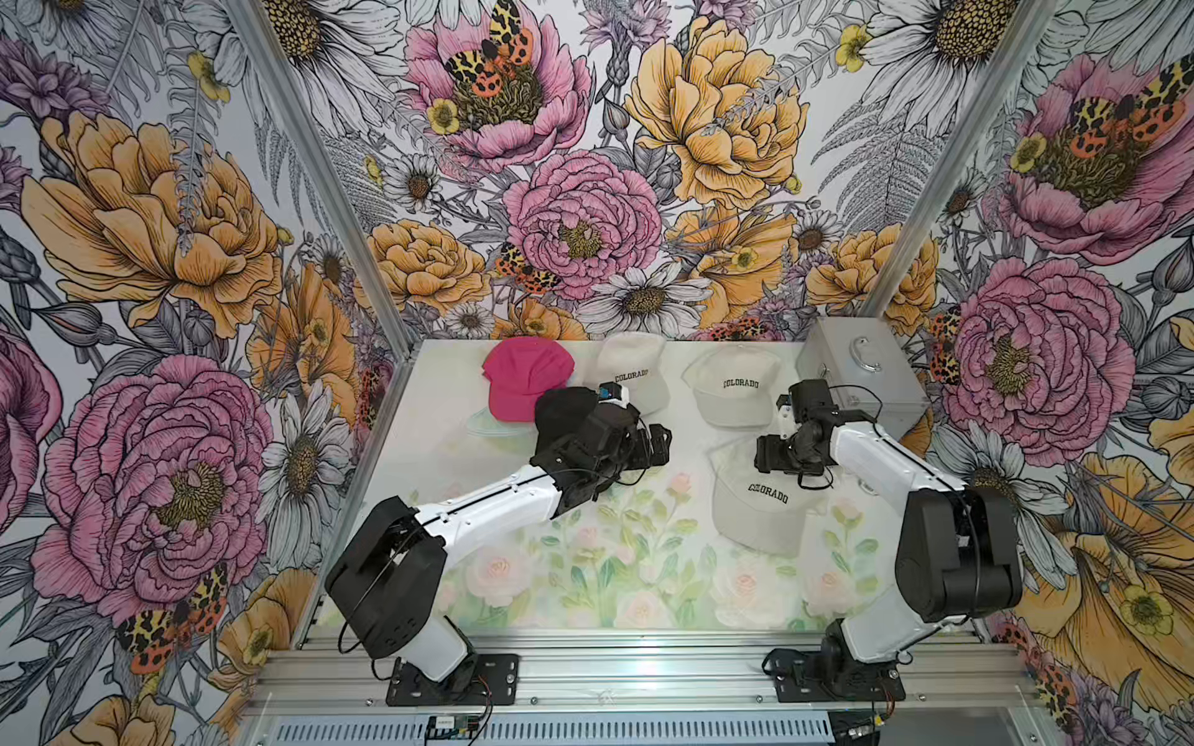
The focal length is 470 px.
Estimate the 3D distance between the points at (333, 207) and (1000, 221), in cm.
123.3
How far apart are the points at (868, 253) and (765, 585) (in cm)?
76.8
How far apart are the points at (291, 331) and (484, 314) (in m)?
0.451
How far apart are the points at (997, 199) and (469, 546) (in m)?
1.009
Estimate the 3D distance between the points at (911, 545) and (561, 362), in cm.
79.5
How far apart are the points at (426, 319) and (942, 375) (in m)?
1.188
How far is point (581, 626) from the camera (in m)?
0.810
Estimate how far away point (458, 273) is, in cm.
111.1
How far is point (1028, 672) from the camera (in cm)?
76.7
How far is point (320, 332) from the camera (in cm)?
92.6
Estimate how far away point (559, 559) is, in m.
0.884
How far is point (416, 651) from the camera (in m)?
0.551
